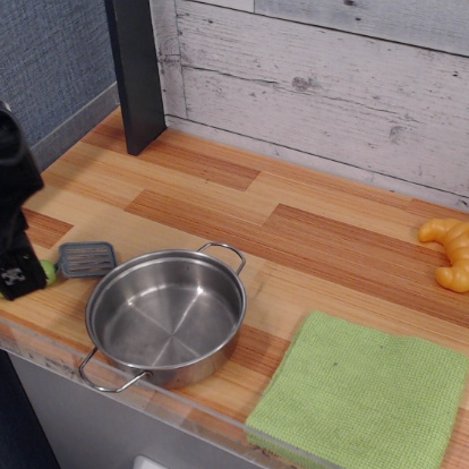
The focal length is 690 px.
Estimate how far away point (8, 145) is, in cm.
36.9
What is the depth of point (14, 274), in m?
0.389
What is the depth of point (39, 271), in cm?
41.0
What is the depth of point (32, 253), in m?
0.397
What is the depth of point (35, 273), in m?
0.422
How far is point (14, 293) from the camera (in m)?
0.421
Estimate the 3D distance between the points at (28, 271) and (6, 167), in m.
0.070
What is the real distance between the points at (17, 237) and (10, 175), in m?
0.036
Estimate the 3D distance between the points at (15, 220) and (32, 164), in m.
0.088
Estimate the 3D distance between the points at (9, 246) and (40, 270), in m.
0.030
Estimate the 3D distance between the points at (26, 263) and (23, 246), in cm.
1.4
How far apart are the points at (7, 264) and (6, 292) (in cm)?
3.7
